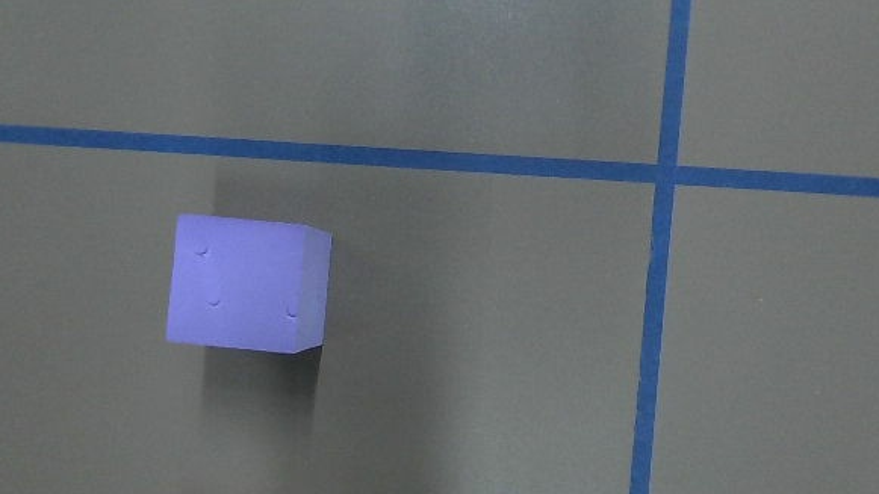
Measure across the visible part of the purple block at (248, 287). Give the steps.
True size ≈ 5.9 cm
Edge pixels: (243, 347), (255, 221)
Apparent size = √((255 − 243)² + (347 − 221)²) = 127 px
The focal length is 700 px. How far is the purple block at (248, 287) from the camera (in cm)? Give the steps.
Depth = focal length × true size ÷ apparent size = 700 × 5.9 ÷ 127 = 32.5 cm
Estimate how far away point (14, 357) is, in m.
0.39
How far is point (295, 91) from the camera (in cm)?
38.2
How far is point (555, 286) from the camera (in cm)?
37.2
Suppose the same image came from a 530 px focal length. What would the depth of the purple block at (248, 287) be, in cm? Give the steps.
Depth = focal length × true size ÷ apparent size = 530 × 5.9 ÷ 127 = 24.6 cm
